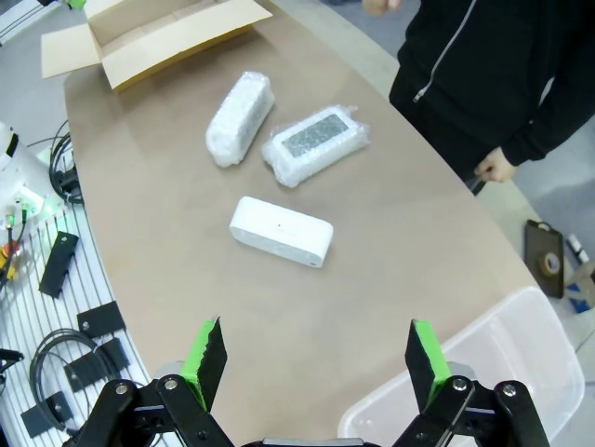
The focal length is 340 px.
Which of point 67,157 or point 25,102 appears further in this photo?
point 25,102

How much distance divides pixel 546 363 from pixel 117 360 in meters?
0.738

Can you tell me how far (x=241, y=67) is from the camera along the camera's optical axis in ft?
2.147

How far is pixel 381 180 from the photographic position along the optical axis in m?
0.547

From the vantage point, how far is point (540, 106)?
511 millimetres

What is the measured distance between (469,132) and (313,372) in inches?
21.67

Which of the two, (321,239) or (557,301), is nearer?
(321,239)

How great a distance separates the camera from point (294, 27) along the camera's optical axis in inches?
28.21

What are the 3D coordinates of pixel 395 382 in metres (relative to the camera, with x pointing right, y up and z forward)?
(0.107, -0.165, 0.333)

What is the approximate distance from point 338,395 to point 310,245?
0.206 metres

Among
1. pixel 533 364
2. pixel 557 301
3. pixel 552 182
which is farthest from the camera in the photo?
pixel 552 182

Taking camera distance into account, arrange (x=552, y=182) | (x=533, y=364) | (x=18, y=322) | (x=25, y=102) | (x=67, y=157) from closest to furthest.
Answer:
1. (x=533, y=364)
2. (x=18, y=322)
3. (x=67, y=157)
4. (x=552, y=182)
5. (x=25, y=102)

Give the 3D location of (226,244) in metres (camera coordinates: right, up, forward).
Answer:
(-0.107, -0.020, 0.500)

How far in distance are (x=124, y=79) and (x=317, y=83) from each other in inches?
14.72

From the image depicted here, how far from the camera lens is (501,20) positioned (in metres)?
0.410

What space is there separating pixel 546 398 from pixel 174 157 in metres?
0.742

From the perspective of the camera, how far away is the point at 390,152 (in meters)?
0.570

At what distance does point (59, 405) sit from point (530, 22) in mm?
1118

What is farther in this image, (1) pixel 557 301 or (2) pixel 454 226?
(1) pixel 557 301

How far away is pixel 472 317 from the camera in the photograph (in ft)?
1.497

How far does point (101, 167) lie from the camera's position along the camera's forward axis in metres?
0.557

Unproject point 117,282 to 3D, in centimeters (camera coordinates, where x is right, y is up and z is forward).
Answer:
(-28.1, -8.0, 47.3)

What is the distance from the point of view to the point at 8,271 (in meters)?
0.594
